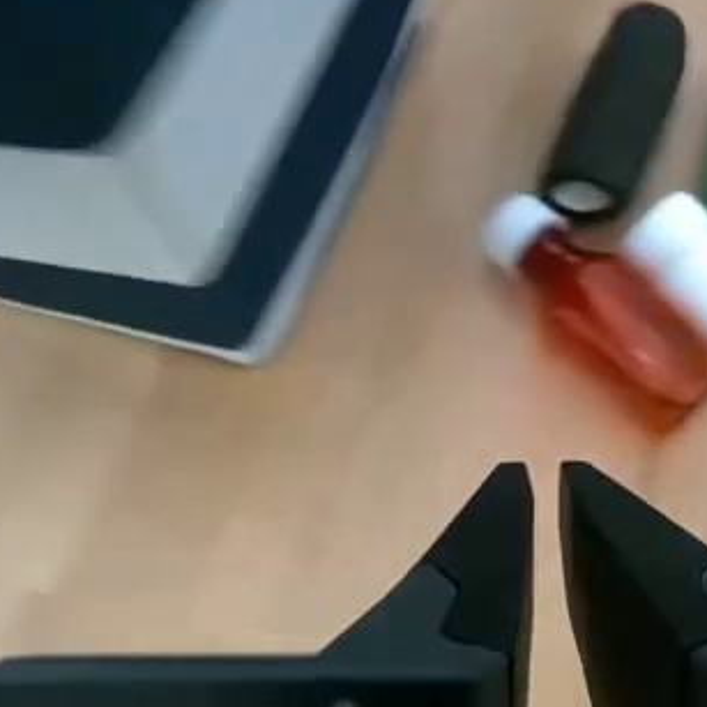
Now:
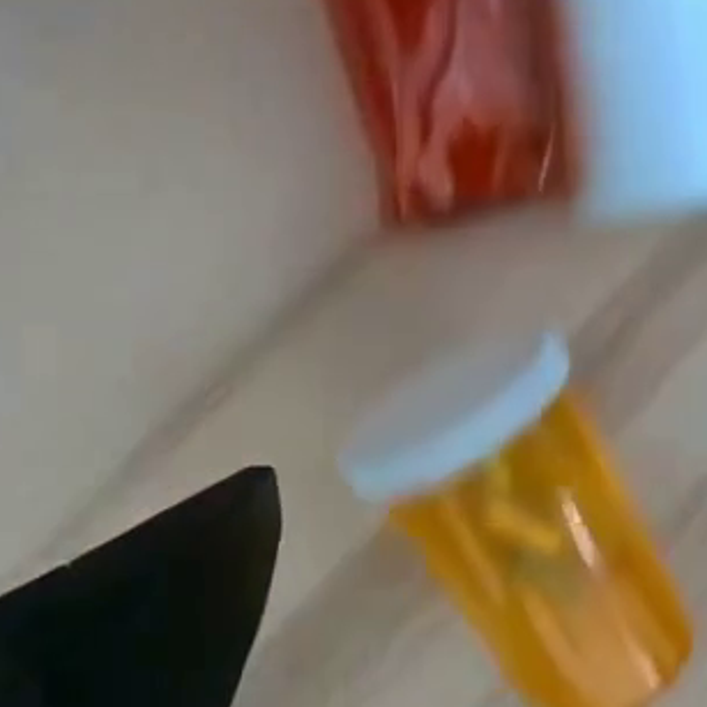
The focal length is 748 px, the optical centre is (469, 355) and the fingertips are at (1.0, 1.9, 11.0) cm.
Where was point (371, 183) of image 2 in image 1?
[631, 429]
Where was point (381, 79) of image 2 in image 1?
[614, 363]
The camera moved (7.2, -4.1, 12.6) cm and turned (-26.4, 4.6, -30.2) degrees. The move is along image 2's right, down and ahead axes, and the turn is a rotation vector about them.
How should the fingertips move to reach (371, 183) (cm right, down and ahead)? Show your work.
In image 1: (631, 429)
Lens distortion: small
Corrected for the turn = (631, 429) rotated by (26.4, -4.6, 30.2) degrees = (607, 150)
Parallax in x = 607 - 371 = 236 px
Pixels from centre = 607 - 469 = 138 px
Depth = (focal length × move right - pixels from centre × move ahead) / parallax = (748 × 7.2 - 138 × 12.6) / 236 = (5385.6 - 1738.8) / 236 = 3646.8 / 236 = 15.5 cm
Right of the camera = (x - centre x) × depth / focal length = (371 - 469) × 15.5 / 748 = -2.0 cm
Down from the camera = (y - centre y) × depth / focal length = (183 - 355) × 15.5 / 748 = -3.6 cm
Offset = (right, down, depth) - fingertips = (-2.0, -3.6, 15.5) - (1.0, 1.9, 11.0) = (-3.0, -5.5, 4.5) cm
Between the fingers? no
